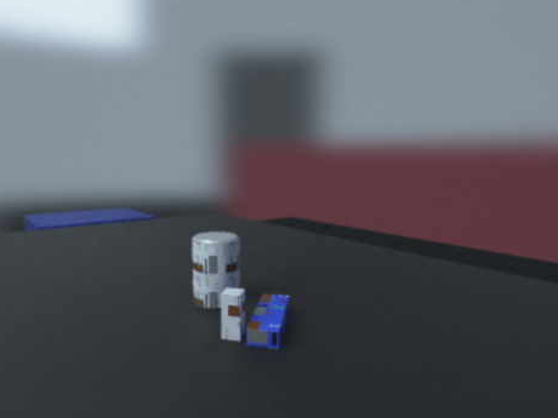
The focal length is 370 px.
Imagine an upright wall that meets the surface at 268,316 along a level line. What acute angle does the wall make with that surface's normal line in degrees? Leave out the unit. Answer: 0
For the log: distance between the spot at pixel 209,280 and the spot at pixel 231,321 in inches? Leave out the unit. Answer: 4.1
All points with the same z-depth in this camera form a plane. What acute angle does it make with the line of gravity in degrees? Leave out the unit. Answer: 7
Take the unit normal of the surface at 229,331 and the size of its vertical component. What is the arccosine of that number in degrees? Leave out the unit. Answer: 90
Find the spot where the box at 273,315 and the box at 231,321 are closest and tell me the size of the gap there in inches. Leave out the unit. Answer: 0.3
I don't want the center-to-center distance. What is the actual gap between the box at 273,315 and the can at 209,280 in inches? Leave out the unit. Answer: 1.6
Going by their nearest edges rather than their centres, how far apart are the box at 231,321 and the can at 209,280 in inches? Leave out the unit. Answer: 2.8
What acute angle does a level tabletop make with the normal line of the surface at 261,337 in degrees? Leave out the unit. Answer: 1
